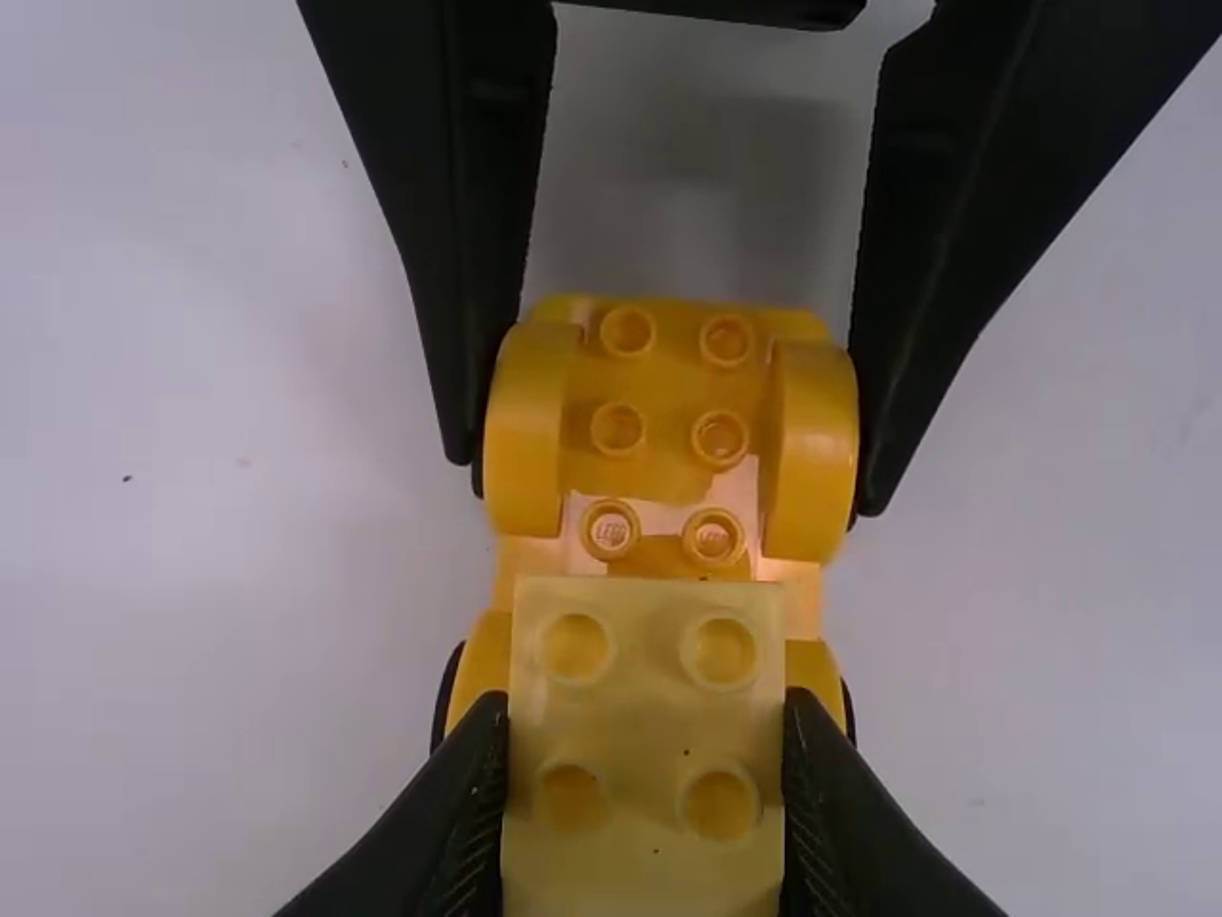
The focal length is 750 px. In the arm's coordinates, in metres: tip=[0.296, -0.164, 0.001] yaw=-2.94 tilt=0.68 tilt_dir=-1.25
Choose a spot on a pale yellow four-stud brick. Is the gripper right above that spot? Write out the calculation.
Pale yellow four-stud brick: at (650, 650)
Spot straight below the gripper: (631, 736)
Gap right in the image ≈ 0.003 m
Gap up in the image ≈ 0.011 m
Image right, in the arm's axes = (cos(yaw), sin(yaw)) = (cos(-2.94), sin(-2.94)) = (-0.980, -0.200)
Image up, in the arm's axes = (-sin(yaw), cos(yaw)) = (0.200, -0.980)
Move = gap right · image right + gap up · image up = 0.003 · (-0.980, -0.200) + 0.011 · (0.200, -0.980) = (-0.001, -0.011) m
Goal = tip + move = (0.296, -0.164) + (-0.001, -0.011) = (0.295, -0.175) m
Length of the move = √((-0.001)² + (-0.011)²) = 0.011 m
Lined up (within 0.02 m)? 0.011 < 0.02, so yes
